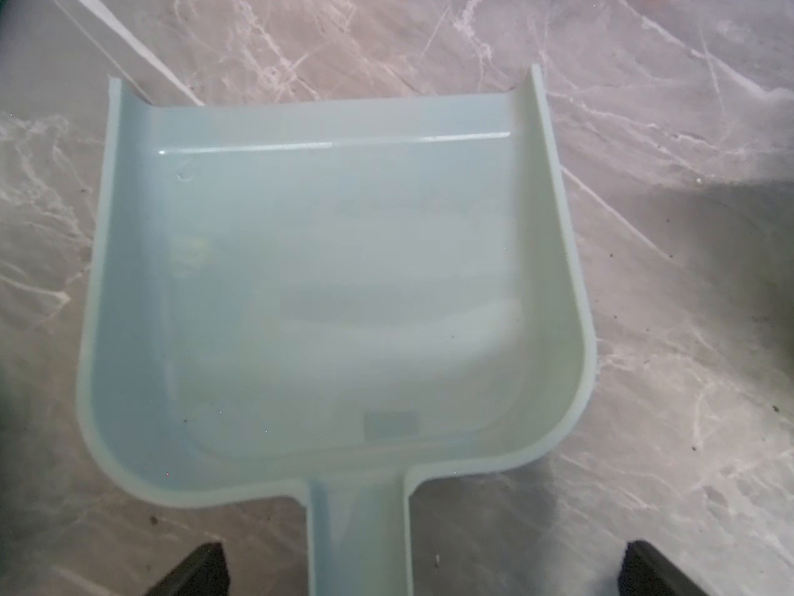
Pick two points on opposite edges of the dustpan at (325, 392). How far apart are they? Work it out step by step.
Physical size ≈ 11.5 cm
Endpoints: (78, 400), (592, 384)
Size in pixels = √((592 - 78)² + (400 - 384)²) = 514 px
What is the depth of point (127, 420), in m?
0.102
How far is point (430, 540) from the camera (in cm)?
11.4
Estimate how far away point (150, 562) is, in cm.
10.8
